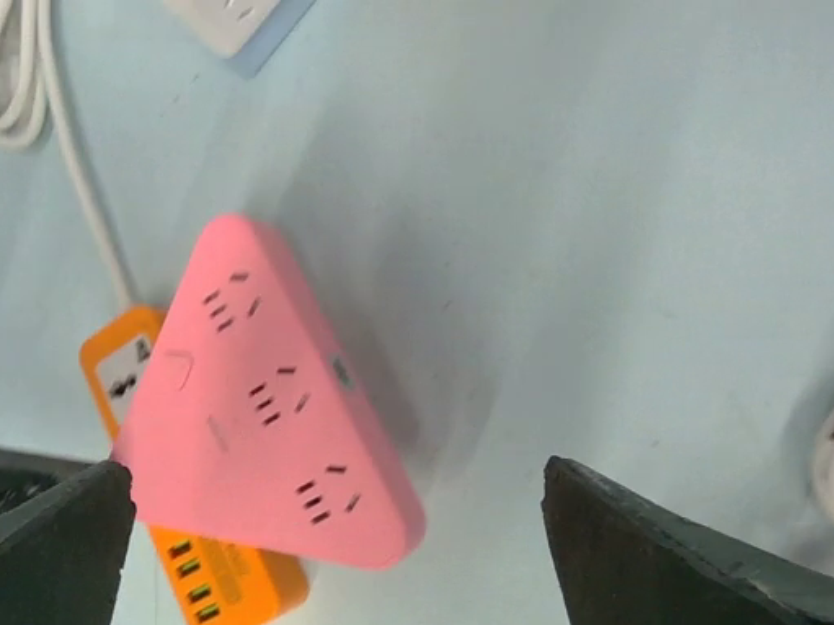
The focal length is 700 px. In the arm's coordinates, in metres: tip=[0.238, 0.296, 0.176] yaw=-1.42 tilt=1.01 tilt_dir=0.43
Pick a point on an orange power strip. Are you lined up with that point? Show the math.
Orange power strip: pixel (239, 586)
Going straight down, the gripper lands at: (495, 458)
Error right in the image ≈ -0.102 m
Error up in the image ≈ -0.055 m
Image right, in the arm's axes = (cos(yaw), sin(yaw)) = (cos(-1.42), sin(-1.42)) = (0.150, -0.989)
Image up, in the arm's axes = (-sin(yaw), cos(yaw)) = (0.989, 0.150)
Move = error right × image right + error up × image up = -0.102 × (0.150, -0.989) + (-0.055) × (0.989, 0.150) = (-0.070, 0.093) m
Target = tip + move = (0.238, 0.296) + (-0.070, 0.093) = (0.168, 0.389) m
Distance to move = √((-0.070)² + 0.093²) = 0.116 m
Lined up (within 0.02 m)? 0.116 ≥ 0.02, so no
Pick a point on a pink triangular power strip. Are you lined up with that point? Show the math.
Pink triangular power strip: pixel (253, 449)
Going straight down, the gripper lands at: (495, 458)
Error right in the image ≈ -0.084 m
Error up in the image ≈ 0.004 m
Image right, in the arm's axes = (cos(yaw), sin(yaw)) = (cos(-1.42), sin(-1.42)) = (0.150, -0.989)
Image up, in the arm's axes = (-sin(yaw), cos(yaw)) = (0.989, 0.150)
Move = error right × image right + error up × image up = -0.084 × (0.150, -0.989) + 0.004 × (0.989, 0.150) = (-0.009, 0.084) m
Target = tip + move = (0.238, 0.296) + (-0.009, 0.084) = (0.229, 0.380) m
Distance to move = √((-0.009)² + 0.084²) = 0.084 m
Lined up (within 0.02 m)? 0.084 ≥ 0.02, so no
